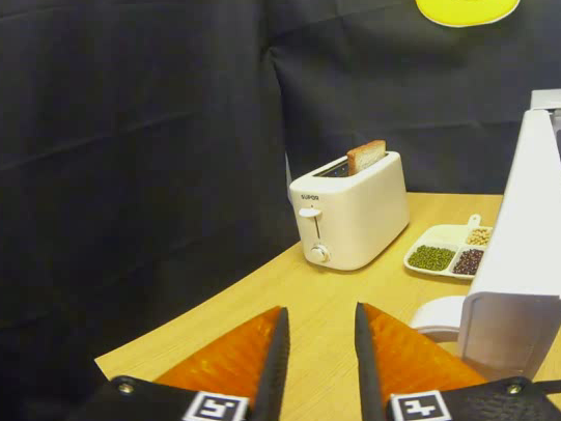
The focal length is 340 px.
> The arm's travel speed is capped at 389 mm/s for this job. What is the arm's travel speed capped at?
The arm's travel speed is capped at 389 mm/s.
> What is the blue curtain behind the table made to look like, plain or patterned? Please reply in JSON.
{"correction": "the curtain is black, not blue", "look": "plain"}
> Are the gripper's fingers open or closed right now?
The gripper is open, with a gap between its two fingers.
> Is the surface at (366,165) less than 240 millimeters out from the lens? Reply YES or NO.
NO
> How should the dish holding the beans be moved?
Keep it level to avoid spilling.
